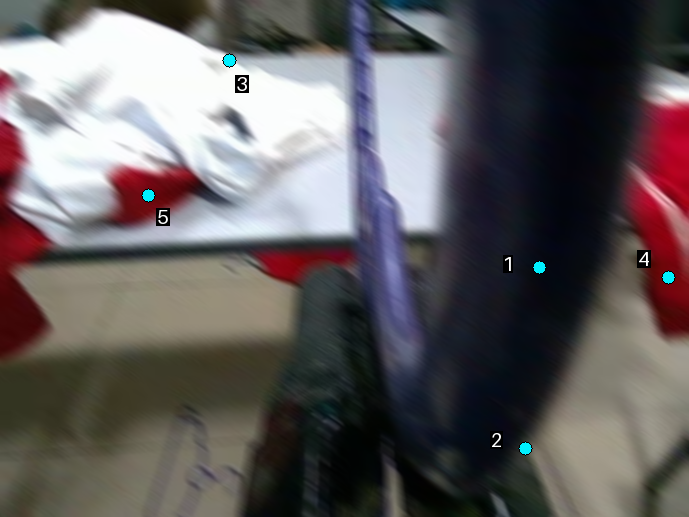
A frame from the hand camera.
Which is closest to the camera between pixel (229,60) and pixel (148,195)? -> Pixel (148,195).
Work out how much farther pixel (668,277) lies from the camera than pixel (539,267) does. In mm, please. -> Approx. 298mm.
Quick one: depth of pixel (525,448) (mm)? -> Approx. 66mm.
